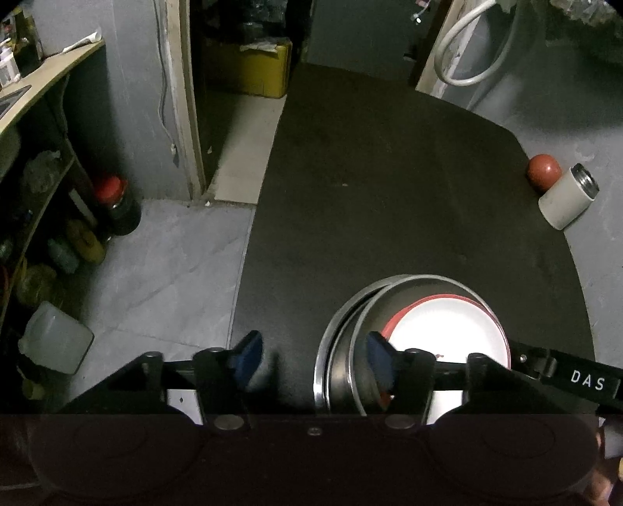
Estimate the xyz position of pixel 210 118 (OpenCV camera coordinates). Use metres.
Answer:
(-0.583, -0.827, 1.380)

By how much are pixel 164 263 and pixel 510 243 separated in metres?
1.066

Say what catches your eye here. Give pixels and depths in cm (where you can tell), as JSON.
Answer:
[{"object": "translucent jug", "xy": [55, 339]}, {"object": "white canister", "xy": [567, 199]}, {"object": "red ball", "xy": [543, 171], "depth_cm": 35.6}, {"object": "wide steel plate", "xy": [326, 350]}, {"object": "black table", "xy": [389, 175], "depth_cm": 32.2}, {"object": "steel bowl", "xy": [428, 279], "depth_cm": 18.9}]

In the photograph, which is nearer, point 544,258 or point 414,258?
point 414,258

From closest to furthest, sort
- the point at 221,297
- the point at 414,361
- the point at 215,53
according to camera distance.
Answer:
the point at 414,361, the point at 221,297, the point at 215,53

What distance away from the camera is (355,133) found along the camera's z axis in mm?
350

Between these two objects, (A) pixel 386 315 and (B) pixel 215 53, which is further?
(B) pixel 215 53

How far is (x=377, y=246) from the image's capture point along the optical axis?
273 millimetres

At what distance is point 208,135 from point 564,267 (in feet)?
3.876

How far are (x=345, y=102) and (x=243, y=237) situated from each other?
797 millimetres

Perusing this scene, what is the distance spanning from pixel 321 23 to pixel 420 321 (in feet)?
3.519

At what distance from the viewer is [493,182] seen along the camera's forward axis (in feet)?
1.198

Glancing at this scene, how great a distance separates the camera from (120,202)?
896mm

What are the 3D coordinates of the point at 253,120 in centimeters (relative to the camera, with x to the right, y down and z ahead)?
(-34.1, -80.9, 142.3)

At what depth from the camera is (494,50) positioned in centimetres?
46.6

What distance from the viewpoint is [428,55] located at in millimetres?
614

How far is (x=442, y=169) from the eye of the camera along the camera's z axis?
0.349 meters

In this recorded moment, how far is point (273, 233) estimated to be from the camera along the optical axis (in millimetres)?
261
